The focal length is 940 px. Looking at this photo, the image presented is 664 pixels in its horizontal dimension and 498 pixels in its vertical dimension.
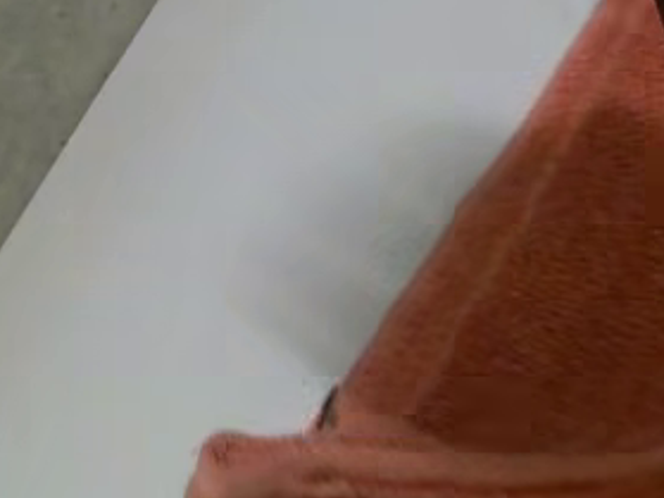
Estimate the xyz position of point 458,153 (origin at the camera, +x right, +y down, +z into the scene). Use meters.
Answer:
(0.037, -0.029, 0.284)

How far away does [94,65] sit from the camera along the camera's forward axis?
62.5 centimetres

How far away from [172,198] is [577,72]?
228 mm

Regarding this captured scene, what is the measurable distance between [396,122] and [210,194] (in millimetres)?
114

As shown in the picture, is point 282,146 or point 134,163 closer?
point 282,146

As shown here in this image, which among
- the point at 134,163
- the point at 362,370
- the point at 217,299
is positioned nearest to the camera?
the point at 362,370

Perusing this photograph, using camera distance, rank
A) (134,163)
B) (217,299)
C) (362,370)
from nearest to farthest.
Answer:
(362,370) < (217,299) < (134,163)

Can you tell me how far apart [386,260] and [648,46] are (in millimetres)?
94

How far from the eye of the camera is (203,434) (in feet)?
1.03

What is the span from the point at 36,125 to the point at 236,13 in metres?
0.20

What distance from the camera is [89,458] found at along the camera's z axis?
0.37 meters

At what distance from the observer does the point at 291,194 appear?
1.144ft

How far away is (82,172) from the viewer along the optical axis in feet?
1.87

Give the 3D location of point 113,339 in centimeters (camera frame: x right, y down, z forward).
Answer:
(-9.7, 4.0, 40.7)

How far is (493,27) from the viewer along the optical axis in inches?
11.90

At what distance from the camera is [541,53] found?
10.94 inches

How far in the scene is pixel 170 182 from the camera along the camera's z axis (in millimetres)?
447

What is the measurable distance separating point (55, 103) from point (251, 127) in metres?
0.27

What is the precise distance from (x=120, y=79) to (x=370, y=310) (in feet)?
1.26

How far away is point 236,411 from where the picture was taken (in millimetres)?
305

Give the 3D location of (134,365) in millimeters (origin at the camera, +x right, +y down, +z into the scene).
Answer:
(-81, 48, 379)

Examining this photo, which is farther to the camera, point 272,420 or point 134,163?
point 134,163
